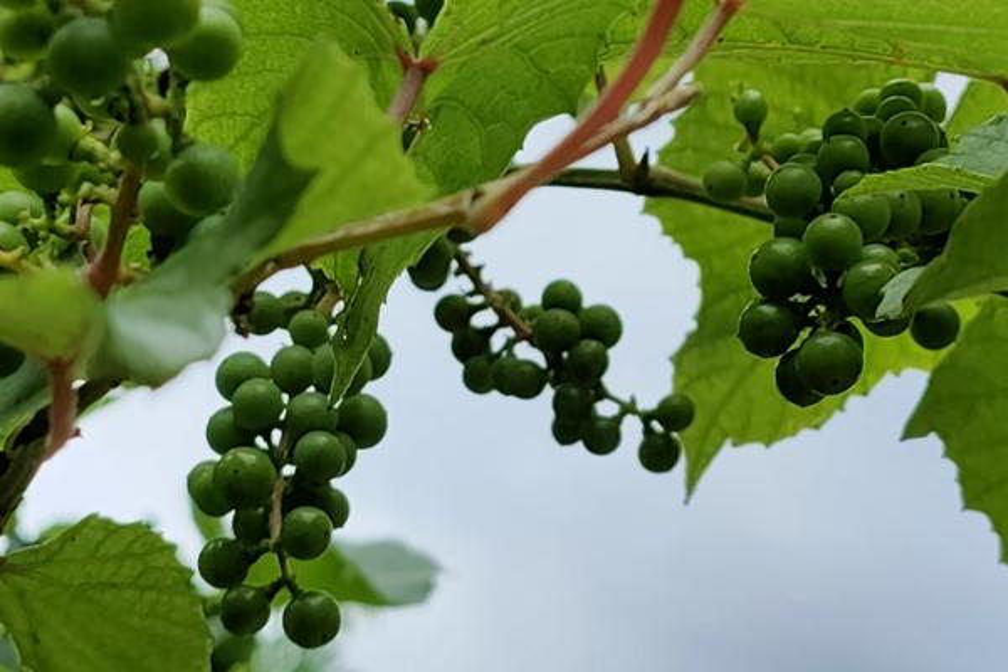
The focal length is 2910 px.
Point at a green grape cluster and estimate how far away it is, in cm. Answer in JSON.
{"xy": [283, 467], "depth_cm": 54.1}
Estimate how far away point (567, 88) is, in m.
0.53
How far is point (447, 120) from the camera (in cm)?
53.7
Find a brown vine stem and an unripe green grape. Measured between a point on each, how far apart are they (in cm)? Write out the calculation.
Brown vine stem: pixel (116, 234), depth: about 40.8 cm
Unripe green grape: pixel (86, 59), depth: about 39.5 cm
Offset across the image: about 2.3 cm
Depth offset = 40.8 - 39.5 = 1.3 cm
Total distance = sqrt(offset across the image^2 + depth offset^2) = sqrt(2.3^2 + 1.3^2) = 2.6 cm
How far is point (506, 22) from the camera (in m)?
0.50
